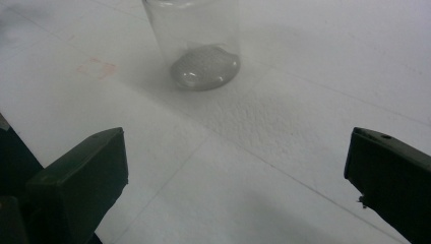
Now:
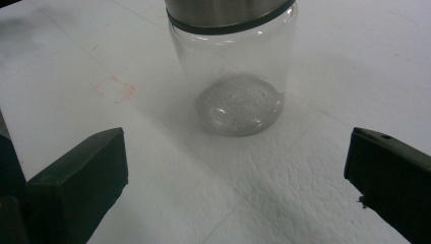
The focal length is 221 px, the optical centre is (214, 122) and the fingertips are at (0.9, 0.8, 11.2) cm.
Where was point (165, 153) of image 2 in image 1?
[147, 109]
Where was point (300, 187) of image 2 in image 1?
[255, 118]
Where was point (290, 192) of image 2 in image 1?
[247, 122]
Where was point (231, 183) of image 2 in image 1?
[202, 122]
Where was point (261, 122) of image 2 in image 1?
[223, 78]
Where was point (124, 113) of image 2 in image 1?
[108, 85]
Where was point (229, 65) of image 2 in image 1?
[193, 32]
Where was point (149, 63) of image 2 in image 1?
[126, 45]
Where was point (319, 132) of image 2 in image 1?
[268, 80]
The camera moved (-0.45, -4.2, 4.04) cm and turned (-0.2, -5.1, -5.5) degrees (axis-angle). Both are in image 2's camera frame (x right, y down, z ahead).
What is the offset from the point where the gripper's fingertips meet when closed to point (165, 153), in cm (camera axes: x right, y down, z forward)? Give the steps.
In image 1: (147, 109)
Lens distortion: small
Corrected for the turn = (147, 109) rotated by (0.2, 5.1, 5.5) degrees = (169, 103)
Disparity in y = 103 - 153 = -50 px
Pixels from centre = 103 - 122 = -19 px
Depth = (focal length · move down - pixels from centre · move ahead) / disparity = (221 · (-4.2) - (-19) · 4.04) / (-50) = (-928.2 - (-76.76)) / (-50) = -851.44 / (-50) = 17.0 cm
Right of the camera = (x - centre x) · depth / focal length = (165 - 214) · 17.0 / 221 = -3.8 cm
Down from the camera = (y - centre y) · depth / focal length = (153 - 122) · 17.0 / 221 = 2.4 cm
Offset = (right, down, depth) - fingertips = (-3.8, 2.4, 17.0) - (0.9, 0.8, 11.2) = (-4.7, 1.6, 5.8) cm
Between the fingers? no
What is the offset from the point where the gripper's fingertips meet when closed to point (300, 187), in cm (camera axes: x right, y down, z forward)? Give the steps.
In image 1: (255, 118)
Lens distortion: small
Corrected for the turn = (255, 118) rotated by (0.2, 5.1, 5.5) degrees = (276, 122)
Disparity in y = 122 - 187 = -65 px
Pixels from centre = 122 - 122 = 0 px
Depth = (focal length · move down - pixels from centre · move ahead) / disparity = (221 · (-4.2) - 0 · 4.04) / (-65) = (-928.2 - 0) / (-65) = -928.2 / (-65) = 14.3 cm
Right of the camera = (x - centre x) · depth / focal length = (300 - 214) · 14.3 / 221 = 5.6 cm
Down from the camera = (y - centre y) · depth / focal length = (187 - 122) · 14.3 / 221 = 4.2 cm
Offset = (right, down, depth) - fingertips = (5.6, 4.2, 14.3) - (0.9, 0.8, 11.2) = (4.7, 3.4, 3.1) cm
Between the fingers? no
